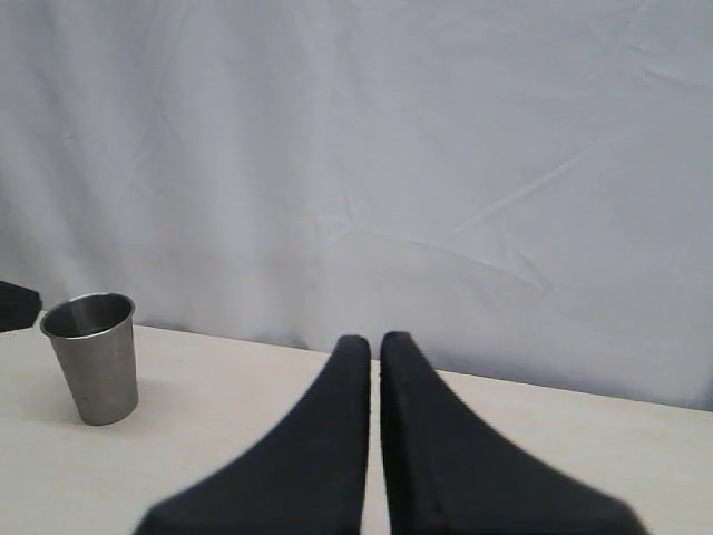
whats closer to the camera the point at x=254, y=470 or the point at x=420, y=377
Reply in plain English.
Looking at the point at x=254, y=470 and the point at x=420, y=377, what sits nearer the lens is the point at x=254, y=470.
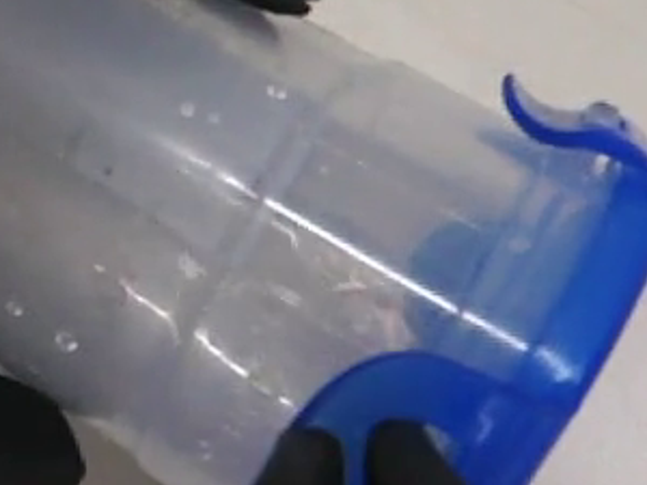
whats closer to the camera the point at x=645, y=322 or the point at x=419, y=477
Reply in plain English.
Looking at the point at x=645, y=322 and the point at x=419, y=477, what sits nearer the lens is the point at x=419, y=477.
